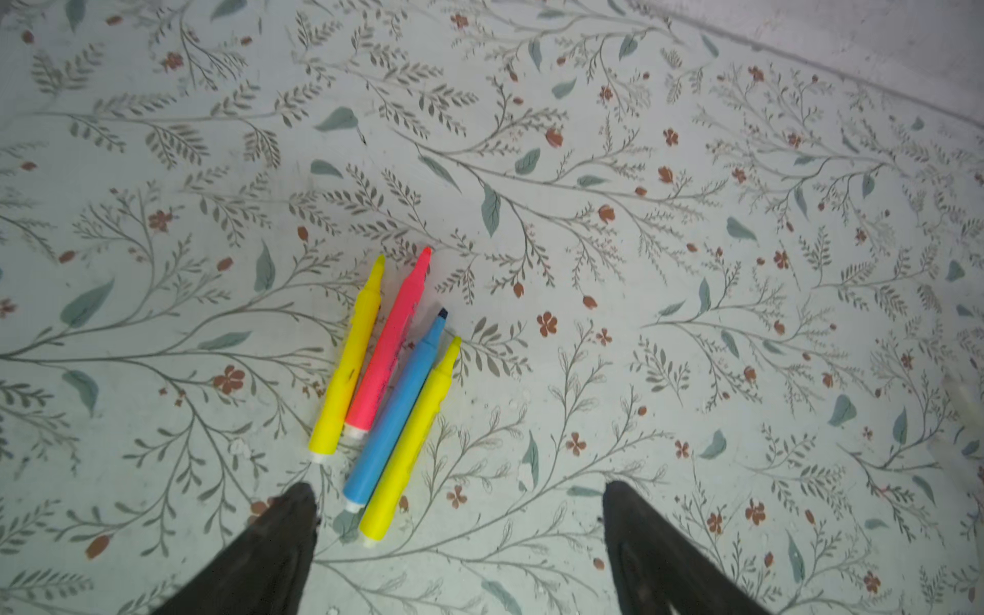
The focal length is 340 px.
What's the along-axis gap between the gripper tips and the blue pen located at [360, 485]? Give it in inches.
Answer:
2.8 in
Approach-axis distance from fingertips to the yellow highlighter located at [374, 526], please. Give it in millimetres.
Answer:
59 mm
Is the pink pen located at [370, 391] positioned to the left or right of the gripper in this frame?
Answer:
Left
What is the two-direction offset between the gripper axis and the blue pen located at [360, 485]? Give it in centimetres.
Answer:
Left: 5.6 cm / down: 8.6 cm
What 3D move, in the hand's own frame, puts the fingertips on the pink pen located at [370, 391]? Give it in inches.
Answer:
Left: 2.1 in / down: 1.9 in / forward: 4.0 in
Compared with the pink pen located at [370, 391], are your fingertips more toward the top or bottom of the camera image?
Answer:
Bottom
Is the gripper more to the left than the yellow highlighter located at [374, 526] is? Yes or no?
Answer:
No
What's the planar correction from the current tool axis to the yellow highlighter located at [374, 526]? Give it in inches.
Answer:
Left: 1.9 in / down: 4.0 in
